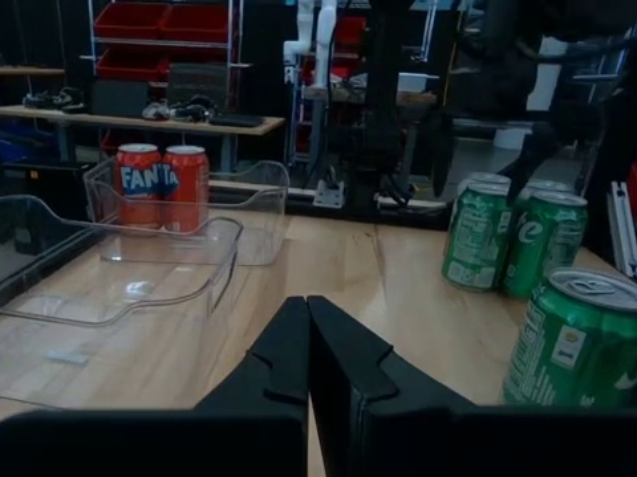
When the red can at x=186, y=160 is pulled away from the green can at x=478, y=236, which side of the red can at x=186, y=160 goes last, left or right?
right

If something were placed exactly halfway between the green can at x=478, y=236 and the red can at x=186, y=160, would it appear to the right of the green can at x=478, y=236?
no

